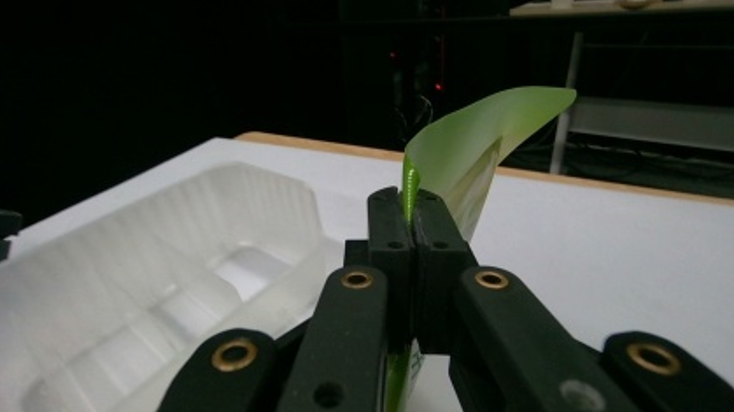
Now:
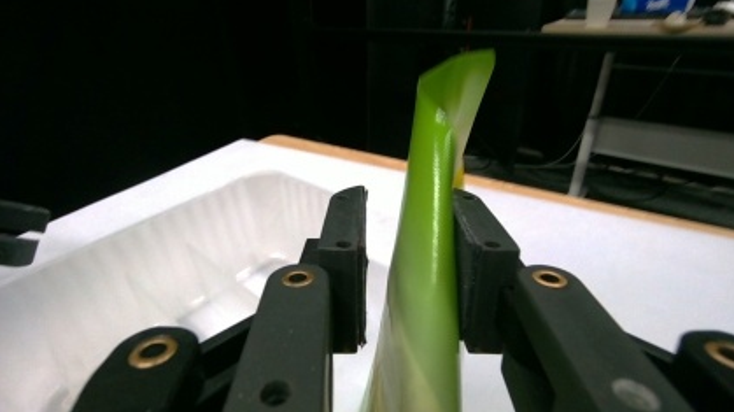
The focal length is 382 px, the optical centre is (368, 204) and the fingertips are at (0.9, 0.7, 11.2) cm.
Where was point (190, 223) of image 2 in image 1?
[156, 215]
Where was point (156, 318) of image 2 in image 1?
[129, 308]
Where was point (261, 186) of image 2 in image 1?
[224, 177]
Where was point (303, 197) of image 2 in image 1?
[266, 185]
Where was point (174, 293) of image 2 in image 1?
[144, 283]
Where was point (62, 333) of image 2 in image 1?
[35, 325]
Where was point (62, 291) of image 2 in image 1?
[33, 285]
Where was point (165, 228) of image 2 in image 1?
[131, 221]
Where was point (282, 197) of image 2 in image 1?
[245, 186]
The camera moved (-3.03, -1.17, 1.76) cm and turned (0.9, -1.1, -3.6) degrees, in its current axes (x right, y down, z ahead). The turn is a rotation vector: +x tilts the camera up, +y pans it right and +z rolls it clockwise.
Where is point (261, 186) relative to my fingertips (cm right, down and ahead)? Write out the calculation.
In image 1: (224, 177)
Lens distortion: small
Without the rotation = (224, 177) rotated by (-0.9, 1.1, 3.6) degrees = (234, 175)
Parallax in x = 234 - 261 = -27 px
Pixels from centre = 234 - 368 = -134 px
Depth = (focal length * move right - pixels from centre * move ahead) / parallax = (382 * (-3.03) - (-134) * 1.76) / (-27) = (-1157.46 - (-235.84)) / (-27) = -921.62 / (-27) = 34.1 cm
Right of the camera = (x - centre x) * depth / focal length = (261 - 368) * 34.1 / 382 = -9.6 cm
Down from the camera = (y - centre y) * depth / focal length = (186 - 204) * 34.1 / 382 = -1.6 cm
From the fingertips = (right, down, depth) - fingertips = (-9.6, -1.6, 34.1) - (0.9, 0.7, 11.2) = (-10.5, -2.3, 22.9) cm
If I closed now, would that point be between the fingertips? no
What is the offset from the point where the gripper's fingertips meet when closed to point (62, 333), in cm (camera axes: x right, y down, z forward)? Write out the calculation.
In image 1: (35, 325)
Lens distortion: small
Without the rotation = (35, 325) rotated by (-0.9, 1.1, 3.6) degrees = (39, 309)
Parallax in y = 309 - 333 = -24 px
Pixels from centre = 309 - 204 = 105 px
Depth = (focal length * move down - pixels from centre * move ahead) / parallax = (382 * (-1.17) - 105 * 1.76) / (-24) = (-446.94 - 184.8) / (-24) = -631.74 / (-24) = 26.3 cm
Right of the camera: about -21.4 cm
Down from the camera: about 9.0 cm
From the fingertips = (right, down, depth) - fingertips = (-21.4, 9.0, 26.3) - (0.9, 0.7, 11.2) = (-22.3, 8.3, 15.1) cm
If I closed now, would that point be between the fingertips? no
